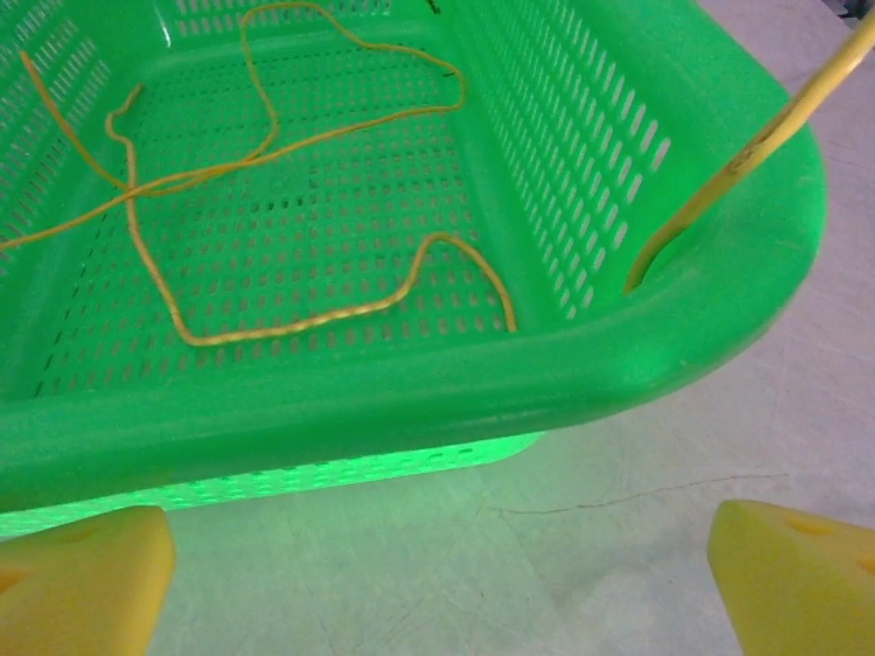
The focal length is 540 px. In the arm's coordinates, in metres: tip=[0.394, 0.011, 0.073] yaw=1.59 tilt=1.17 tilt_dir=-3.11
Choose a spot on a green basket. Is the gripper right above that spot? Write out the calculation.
Green basket: pixel (412, 397)
Spot straight below the gripper: (439, 532)
Offset right in the image ~ -0.002 m
Offset up in the image ~ 0.006 m
Image right, in the arm's axes = (cos(yaw), sin(yaw)) = (cos(1.59), sin(1.59)) = (-0.019, 1.000)
Image up, in the arm's axes = (-sin(yaw), cos(yaw)) = (-1.000, -0.019)
Move = offset right * image right + offset up * image up = -0.002 * (-0.019, 1.000) + 0.006 * (-1.000, -0.019) = (-0.006, -0.002) m
Goal = tip + move = (0.394, 0.011) + (-0.006, -0.002) = (0.388, 0.009) m
Distance to move = sqrt((-0.006)**2 + (-0.002)**2) = 0.006 m
Lined up (within 0.02 m)? 0.006 < 0.02, so yes
